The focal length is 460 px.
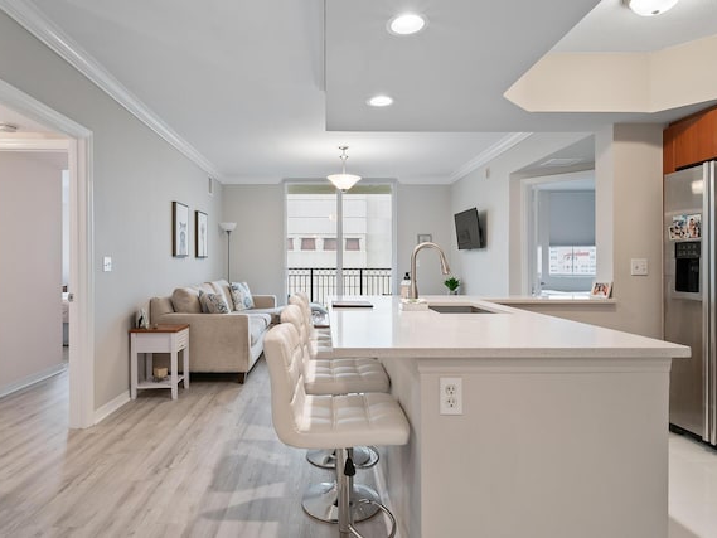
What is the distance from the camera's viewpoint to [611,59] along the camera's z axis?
10.5 ft

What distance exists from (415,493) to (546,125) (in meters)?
2.96

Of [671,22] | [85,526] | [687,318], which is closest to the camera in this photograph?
[85,526]

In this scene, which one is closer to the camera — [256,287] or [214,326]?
[214,326]

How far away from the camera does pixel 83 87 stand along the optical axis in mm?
3200

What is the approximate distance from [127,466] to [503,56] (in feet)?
9.97

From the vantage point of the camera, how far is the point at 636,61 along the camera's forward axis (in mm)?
3181

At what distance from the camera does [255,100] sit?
4001 mm

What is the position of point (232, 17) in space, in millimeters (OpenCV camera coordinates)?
(-726, -1449, 2647)

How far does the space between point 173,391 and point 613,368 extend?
352cm

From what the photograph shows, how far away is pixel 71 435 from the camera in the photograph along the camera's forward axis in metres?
3.11

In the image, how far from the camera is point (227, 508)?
85.9 inches

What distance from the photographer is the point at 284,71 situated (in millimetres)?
3388

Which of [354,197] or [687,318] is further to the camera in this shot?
[354,197]

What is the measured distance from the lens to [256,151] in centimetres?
591

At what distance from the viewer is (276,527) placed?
2028 millimetres

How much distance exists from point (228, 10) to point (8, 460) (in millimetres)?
2907

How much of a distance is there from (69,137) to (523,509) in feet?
11.4

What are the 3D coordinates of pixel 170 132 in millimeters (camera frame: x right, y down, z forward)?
(-1988, -1439, 4854)

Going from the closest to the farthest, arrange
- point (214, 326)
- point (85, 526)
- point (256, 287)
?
point (85, 526) → point (214, 326) → point (256, 287)

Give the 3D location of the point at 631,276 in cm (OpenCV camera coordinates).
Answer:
(203, 6, 349)

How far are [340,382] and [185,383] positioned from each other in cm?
254
